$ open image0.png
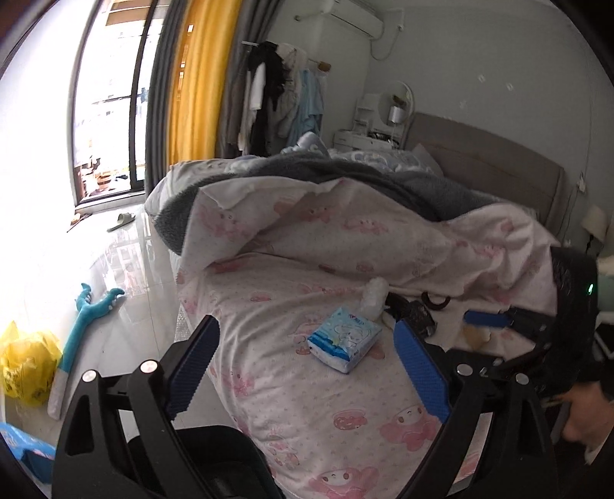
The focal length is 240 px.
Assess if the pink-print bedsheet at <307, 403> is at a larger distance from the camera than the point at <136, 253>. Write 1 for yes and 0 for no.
0

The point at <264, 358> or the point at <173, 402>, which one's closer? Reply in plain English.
Comparing the point at <173, 402> with the point at <264, 358>, the nearer to the camera is the point at <173, 402>.

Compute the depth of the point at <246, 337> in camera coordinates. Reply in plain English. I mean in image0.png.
The camera is separated from the point at <246, 337> by 26.0 cm.

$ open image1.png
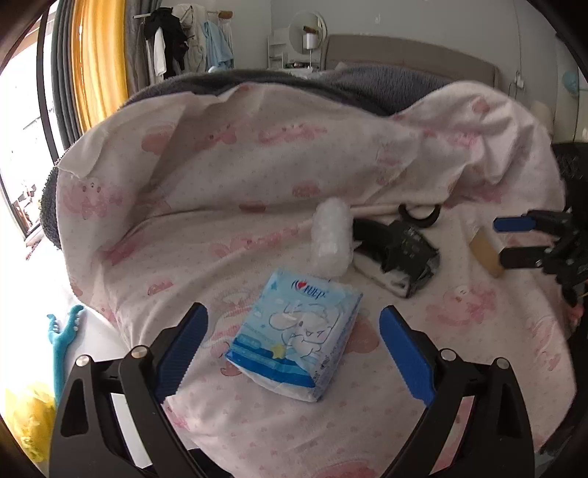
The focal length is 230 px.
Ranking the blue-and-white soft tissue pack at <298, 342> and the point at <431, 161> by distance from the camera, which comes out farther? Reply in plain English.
Looking at the blue-and-white soft tissue pack at <298, 342> and the point at <431, 161>, the one further back is the point at <431, 161>.

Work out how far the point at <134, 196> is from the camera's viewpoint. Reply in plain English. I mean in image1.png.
Along the camera's viewing axis, the point at <134, 196> is 18.3 cm out.

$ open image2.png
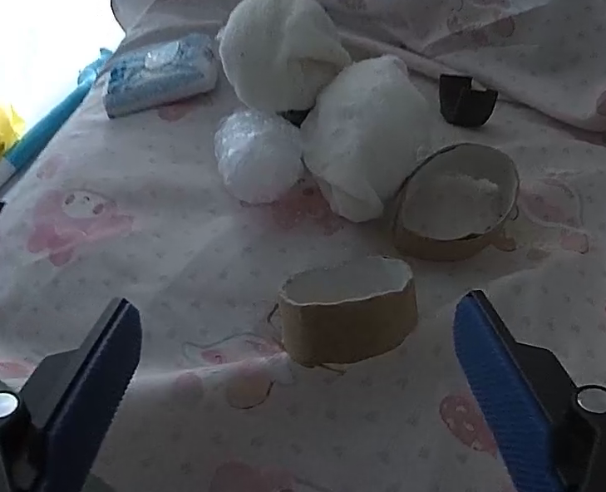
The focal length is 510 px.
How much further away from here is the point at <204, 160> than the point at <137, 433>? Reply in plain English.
The front-to-back separation from the point at <137, 433> back to the point at <204, 160> is 10.4 cm.

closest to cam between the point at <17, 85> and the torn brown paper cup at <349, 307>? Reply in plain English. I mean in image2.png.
Between the point at <17, 85> and the torn brown paper cup at <349, 307>, the one more in the foreground is the torn brown paper cup at <349, 307>.

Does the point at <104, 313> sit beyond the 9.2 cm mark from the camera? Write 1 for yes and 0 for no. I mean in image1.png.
1

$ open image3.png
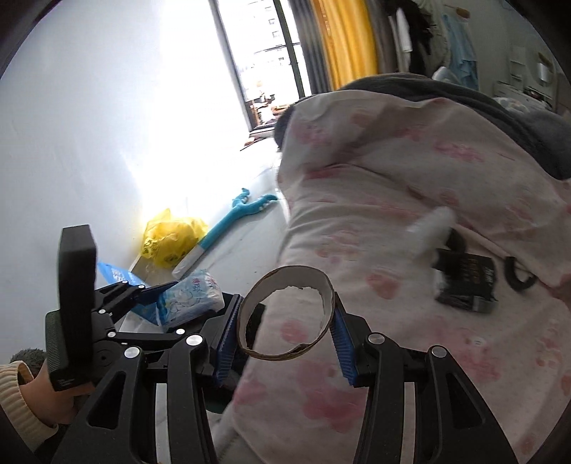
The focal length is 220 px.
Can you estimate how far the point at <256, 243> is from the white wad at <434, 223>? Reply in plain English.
Straight-line distance, the white wad at <434, 223> to the point at <256, 243>: 82.0 cm.

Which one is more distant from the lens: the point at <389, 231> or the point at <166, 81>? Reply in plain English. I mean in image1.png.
Measured from the camera, the farther of the point at <389, 231> and the point at <166, 81> is the point at <166, 81>.

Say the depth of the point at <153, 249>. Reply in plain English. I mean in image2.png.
The distance between the lens and the point at <153, 249> is 22.0 cm.

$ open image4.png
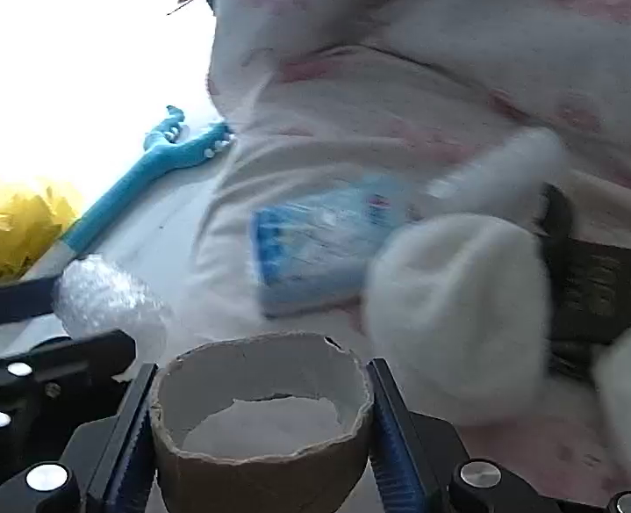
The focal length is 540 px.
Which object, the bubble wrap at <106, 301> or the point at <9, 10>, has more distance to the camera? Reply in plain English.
Looking at the bubble wrap at <106, 301> and the point at <9, 10>, the one further back is the point at <9, 10>.

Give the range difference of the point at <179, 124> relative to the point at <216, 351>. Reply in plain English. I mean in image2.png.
The depth offset of the point at <179, 124> relative to the point at <216, 351> is 9.7 cm.

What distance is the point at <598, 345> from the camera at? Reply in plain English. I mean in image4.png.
The distance between the lens and the point at <598, 345> is 17.4 cm.

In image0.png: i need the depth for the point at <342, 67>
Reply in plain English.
The camera is separated from the point at <342, 67> by 198.1 cm.

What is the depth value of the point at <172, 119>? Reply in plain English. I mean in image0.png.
The distance from the camera to the point at <172, 119> comes out to 134.2 cm.

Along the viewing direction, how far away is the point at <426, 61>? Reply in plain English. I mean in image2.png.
Looking through the camera, the point at <426, 61> is about 30.9 cm away.

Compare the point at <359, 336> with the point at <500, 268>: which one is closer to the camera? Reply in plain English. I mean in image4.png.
Between the point at <359, 336> and the point at <500, 268>, the lens is nearest to the point at <500, 268>.

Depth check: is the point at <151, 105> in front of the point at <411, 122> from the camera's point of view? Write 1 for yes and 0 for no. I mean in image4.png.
0

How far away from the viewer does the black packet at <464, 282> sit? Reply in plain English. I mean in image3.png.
The black packet at <464, 282> appears at a camera distance of 14.0 cm.

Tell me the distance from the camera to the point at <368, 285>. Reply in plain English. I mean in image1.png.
The image puts the point at <368, 285> at a depth of 15.7 cm.

